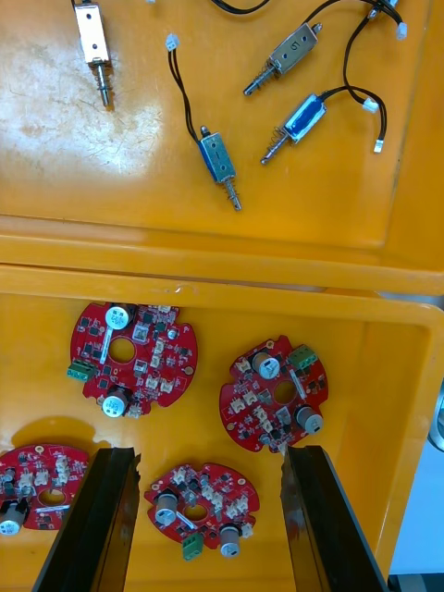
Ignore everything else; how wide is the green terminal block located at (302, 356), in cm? roughly 1.8 cm
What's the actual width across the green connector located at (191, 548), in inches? The green connector located at (191, 548): about 0.6 in.
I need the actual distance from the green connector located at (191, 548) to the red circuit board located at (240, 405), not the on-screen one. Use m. The distance is about 0.136 m.
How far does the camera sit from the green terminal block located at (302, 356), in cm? Roughly 27.7 cm.
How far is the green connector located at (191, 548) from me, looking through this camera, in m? Around 0.299 m.
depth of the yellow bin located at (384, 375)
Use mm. Its depth is about 264 mm.
